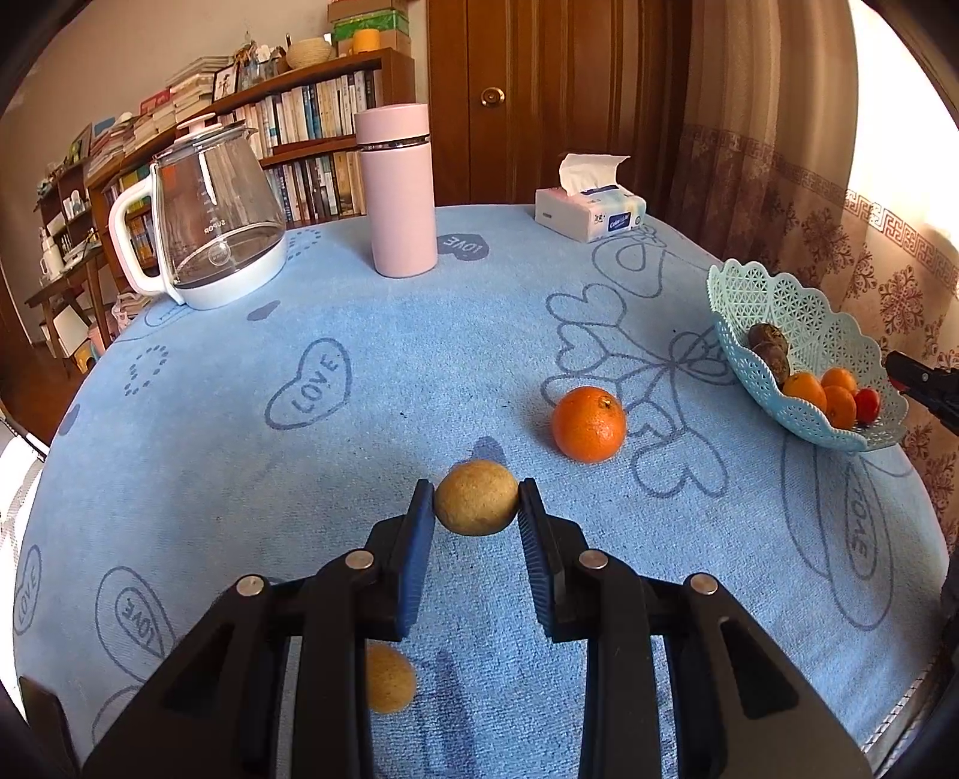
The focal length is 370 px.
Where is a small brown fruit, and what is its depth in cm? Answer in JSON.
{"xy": [478, 498], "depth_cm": 11.0}
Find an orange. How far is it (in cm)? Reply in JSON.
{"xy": [587, 417], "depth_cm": 17.2}
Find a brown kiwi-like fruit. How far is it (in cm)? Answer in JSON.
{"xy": [760, 331], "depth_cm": 24.1}
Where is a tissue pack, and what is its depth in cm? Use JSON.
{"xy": [591, 207], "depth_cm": 36.8}
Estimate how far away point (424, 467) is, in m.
0.186
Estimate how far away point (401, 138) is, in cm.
24.2
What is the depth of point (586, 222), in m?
0.379
